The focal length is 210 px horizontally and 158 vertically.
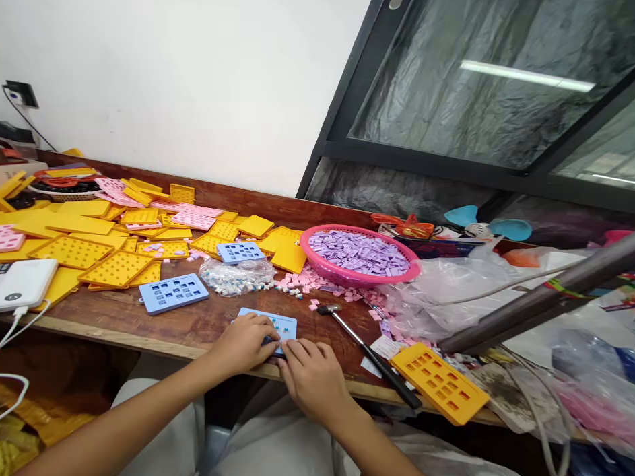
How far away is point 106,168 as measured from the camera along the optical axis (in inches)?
27.23

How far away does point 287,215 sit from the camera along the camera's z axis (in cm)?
90.3

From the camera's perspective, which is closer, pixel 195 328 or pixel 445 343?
pixel 195 328

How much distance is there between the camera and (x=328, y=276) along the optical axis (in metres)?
0.614

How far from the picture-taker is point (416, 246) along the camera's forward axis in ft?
2.722

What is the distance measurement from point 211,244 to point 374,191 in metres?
0.754

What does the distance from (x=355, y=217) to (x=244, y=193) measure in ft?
1.543

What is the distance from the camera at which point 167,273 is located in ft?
1.593

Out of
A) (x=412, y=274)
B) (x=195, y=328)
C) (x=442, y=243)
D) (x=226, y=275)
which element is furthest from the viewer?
(x=442, y=243)

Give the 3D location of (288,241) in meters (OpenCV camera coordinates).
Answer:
(-0.107, 0.014, 0.772)

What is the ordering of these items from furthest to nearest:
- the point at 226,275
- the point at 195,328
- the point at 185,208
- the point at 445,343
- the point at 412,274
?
the point at 185,208, the point at 412,274, the point at 445,343, the point at 226,275, the point at 195,328

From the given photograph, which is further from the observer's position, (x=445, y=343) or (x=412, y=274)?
(x=412, y=274)

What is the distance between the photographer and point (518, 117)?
938 mm

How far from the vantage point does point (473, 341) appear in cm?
53.6

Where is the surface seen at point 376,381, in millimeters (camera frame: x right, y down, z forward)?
(102, 348, 431)

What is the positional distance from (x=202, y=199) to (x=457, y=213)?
1028 mm

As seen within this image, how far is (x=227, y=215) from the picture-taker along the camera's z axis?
839 millimetres

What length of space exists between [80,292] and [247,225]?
21.35 inches

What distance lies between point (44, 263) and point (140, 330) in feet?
0.968

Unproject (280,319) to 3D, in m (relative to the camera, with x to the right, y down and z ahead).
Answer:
(-0.081, 0.230, 0.453)

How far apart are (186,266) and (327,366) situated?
0.449 m

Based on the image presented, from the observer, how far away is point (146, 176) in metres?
0.734
